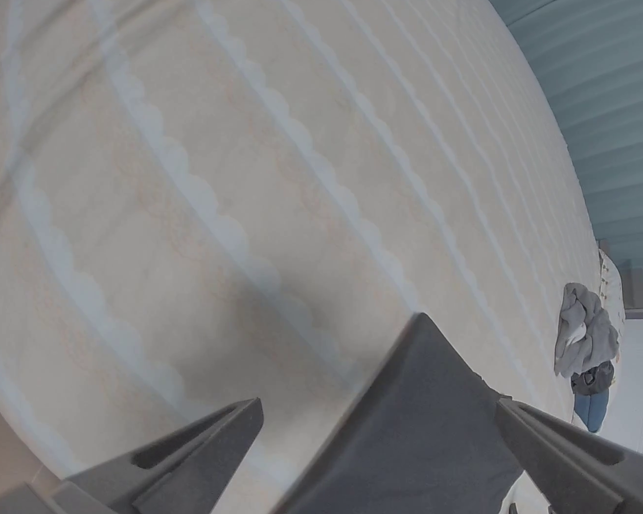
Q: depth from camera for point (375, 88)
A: around 20.8 centimeters
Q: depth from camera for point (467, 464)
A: around 17.6 centimeters
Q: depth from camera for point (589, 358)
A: around 29.5 centimeters
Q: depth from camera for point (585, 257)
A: around 57.6 centimeters
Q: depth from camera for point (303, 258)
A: around 15.7 centimeters
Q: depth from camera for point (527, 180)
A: around 35.3 centimeters
